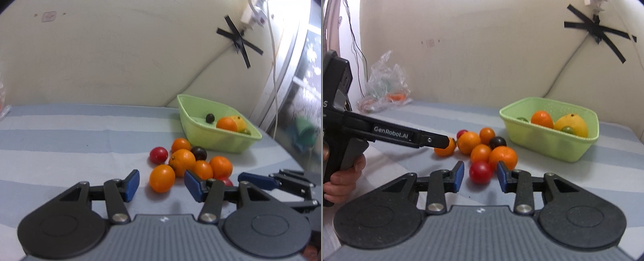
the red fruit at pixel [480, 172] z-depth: 172 mm.
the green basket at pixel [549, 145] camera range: 198 mm.
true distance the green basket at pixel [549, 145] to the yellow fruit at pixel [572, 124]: 48 mm.
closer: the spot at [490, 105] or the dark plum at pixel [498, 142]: The dark plum at pixel [498, 142].
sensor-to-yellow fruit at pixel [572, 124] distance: 194 mm.
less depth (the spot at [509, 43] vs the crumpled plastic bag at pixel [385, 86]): The spot at [509, 43].
